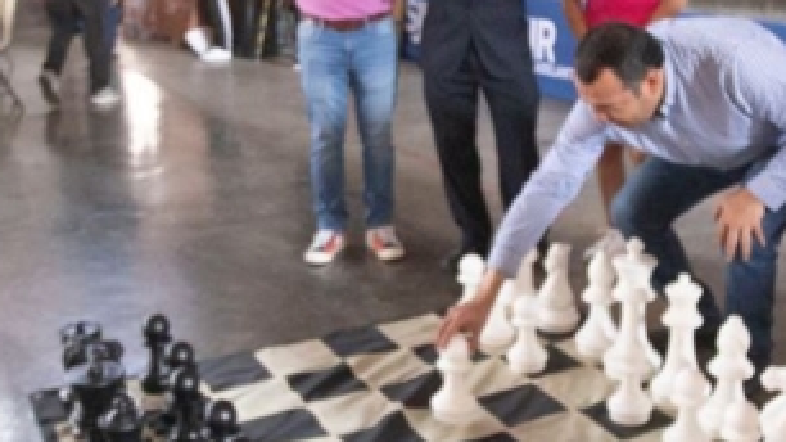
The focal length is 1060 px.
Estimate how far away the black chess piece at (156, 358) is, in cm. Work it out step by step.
Endpoints: (157, 312), (156, 394)
Actual size ~ 17.8 cm
Size in the image = sqrt((157 - 156)**2 + (394 - 312)**2) = 82 px
Depth = focal length * actual size / size in the image = 1060 * 17.8 / 82 = 230.1 cm
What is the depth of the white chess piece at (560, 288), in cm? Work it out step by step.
Endpoints: (558, 242), (558, 335)
Actual size ~ 22.9 cm
Size in the image = 335 - 242 = 93 px
Depth = focal length * actual size / size in the image = 1060 * 22.9 / 93 = 261.0 cm
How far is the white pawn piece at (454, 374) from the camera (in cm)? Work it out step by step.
Endpoints: (454, 336), (456, 425)
Actual size ~ 18.3 cm
Size in the image = sqrt((456 - 454)**2 + (425 - 336)**2) = 89 px
Depth = focal length * actual size / size in the image = 1060 * 18.3 / 89 = 218.0 cm
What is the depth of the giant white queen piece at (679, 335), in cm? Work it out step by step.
Endpoints: (689, 276), (668, 414)
Actual size ~ 27.8 cm
Size in the image = sqrt((689 - 668)**2 + (414 - 276)**2) = 140 px
Depth = focal length * actual size / size in the image = 1060 * 27.8 / 140 = 210.5 cm
